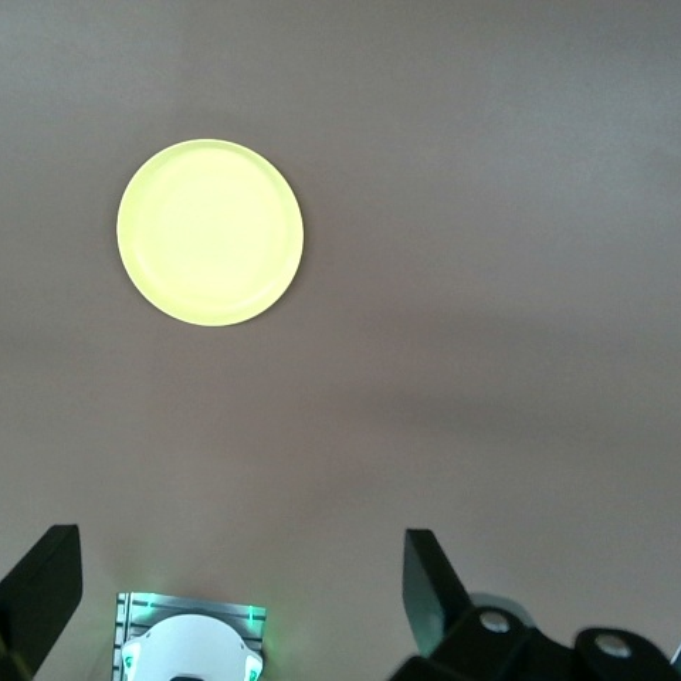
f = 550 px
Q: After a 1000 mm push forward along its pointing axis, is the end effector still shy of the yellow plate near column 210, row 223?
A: No
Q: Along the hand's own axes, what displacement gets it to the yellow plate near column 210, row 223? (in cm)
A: It's 6.0 cm to the left, 13.4 cm up and 41.4 cm forward.
